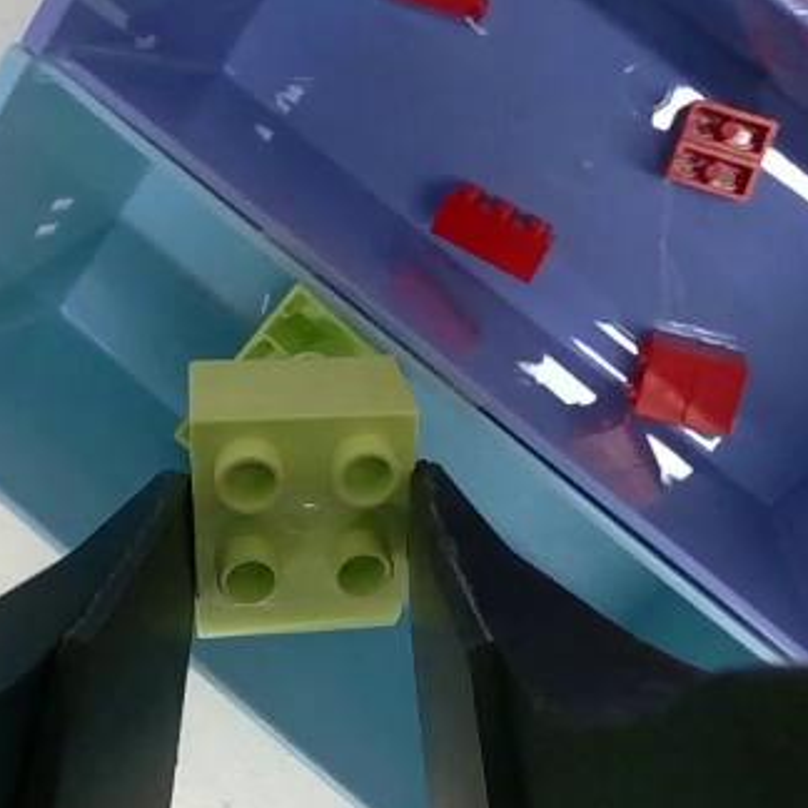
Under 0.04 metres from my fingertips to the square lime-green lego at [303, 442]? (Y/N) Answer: Y
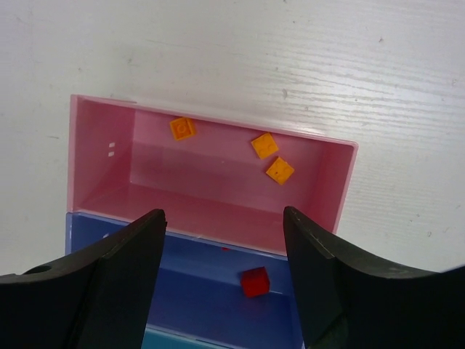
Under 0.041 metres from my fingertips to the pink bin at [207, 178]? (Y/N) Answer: N
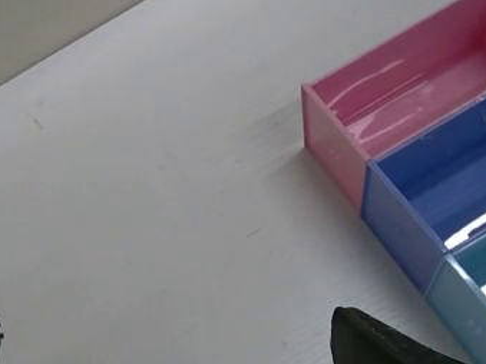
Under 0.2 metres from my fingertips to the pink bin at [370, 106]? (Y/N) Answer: N
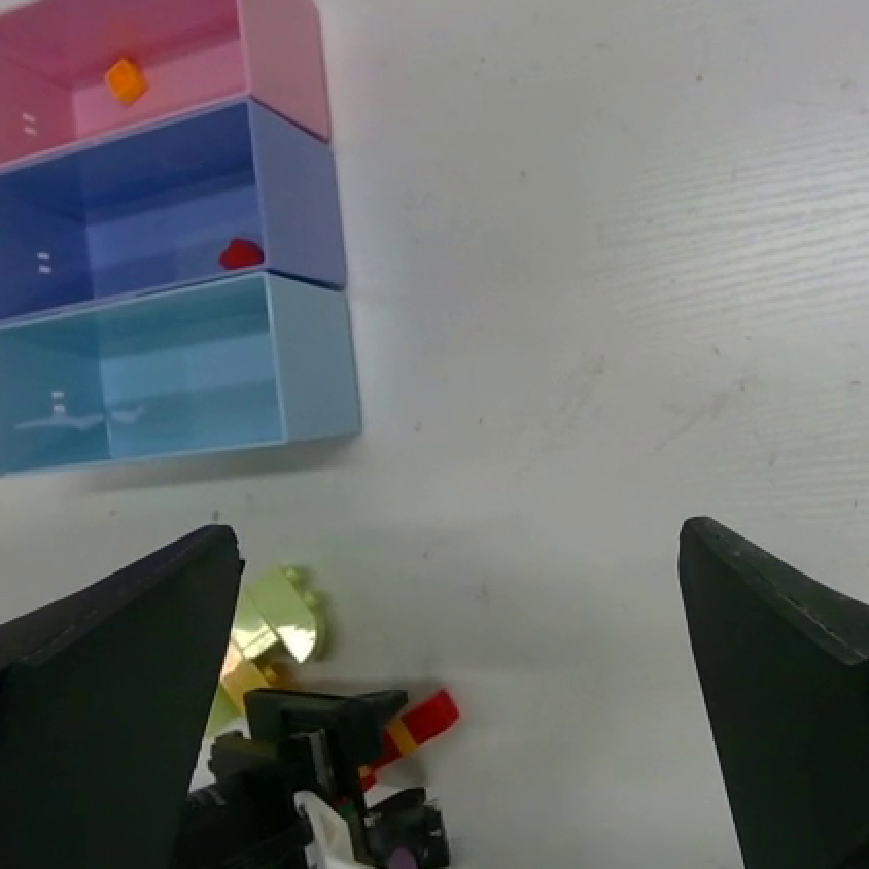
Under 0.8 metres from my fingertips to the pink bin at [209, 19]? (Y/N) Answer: Y
